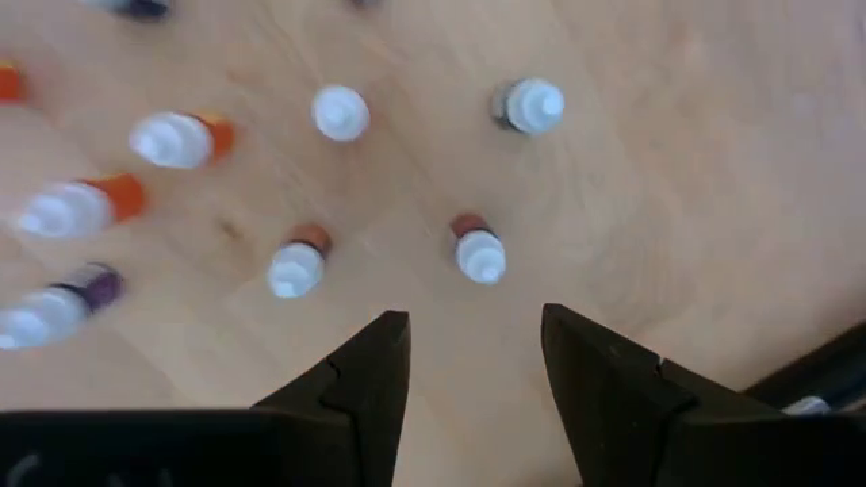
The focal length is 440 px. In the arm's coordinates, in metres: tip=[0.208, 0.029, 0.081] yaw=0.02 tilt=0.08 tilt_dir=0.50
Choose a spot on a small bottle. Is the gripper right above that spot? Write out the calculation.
Small bottle: at (79, 207)
Where the gripper would land: (445, 222)
Gap right in the image ≈ -0.129 m
Gap up in the image ≈ 0.018 m
Image right, in the arm's axes = (cos(yaw), sin(yaw)) = (cos(0.02), sin(0.02)) = (1.000, 0.020)
Image up, in the arm's axes = (-sin(yaw), cos(yaw)) = (-0.020, 1.000)
Move = gap right × image right + gap up × image up = -0.129 × (1.000, 0.020) + 0.018 × (-0.020, 1.000) = (-0.129, 0.015) m
New position = tip + move = (0.208, 0.029) + (-0.129, 0.015) = (0.079, 0.044) m
Distance to move = √((-0.129)² + 0.015²) = 0.130 m
Lined up (within 0.02 m)? 0.130 ≥ 0.02, so no
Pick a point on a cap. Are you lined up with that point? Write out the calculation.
Cap: at (479, 245)
Where the gripper would land: (445, 222)
Gap right in the image ≈ 0.011 m
Gap up in the image ≈ -0.001 m
Image right, in the arm's axes = (cos(yaw), sin(yaw)) = (cos(0.02), sin(0.02)) = (1.000, 0.020)
Image up, in the arm's axes = (-sin(yaw), cos(yaw)) = (-0.020, 1.000)
Move = gap right × image right + gap up × image up = 0.011 × (1.000, 0.020) + (-0.001) × (-0.020, 1.000) = (0.011, -0.001) m
New position = tip + move = (0.208, 0.029) + (0.011, -0.001) = (0.219, 0.028) m
Distance to move = √(0.011² + (-0.001)²) = 0.011 m
Lined up (within 0.02 m)? 0.011 < 0.02, so yes
